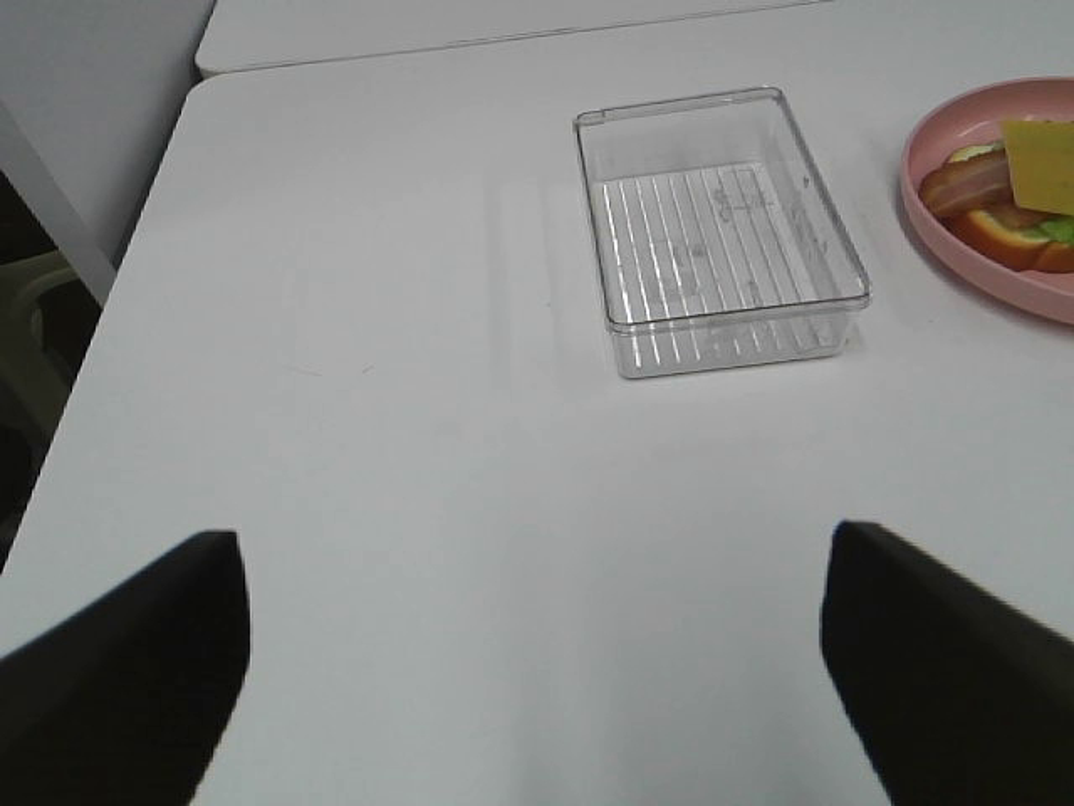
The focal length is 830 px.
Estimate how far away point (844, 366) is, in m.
0.443
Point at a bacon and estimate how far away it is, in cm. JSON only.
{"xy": [975, 183], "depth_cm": 47.9}
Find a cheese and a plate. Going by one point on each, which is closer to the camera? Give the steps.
Cheese: at (1037, 143), depth ≈ 45.8 cm
Plate: at (964, 121), depth ≈ 53.6 cm
Depths: 45.8 < 53.6
Closer to the camera: cheese
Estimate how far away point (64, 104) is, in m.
0.537
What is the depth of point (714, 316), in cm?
41.4
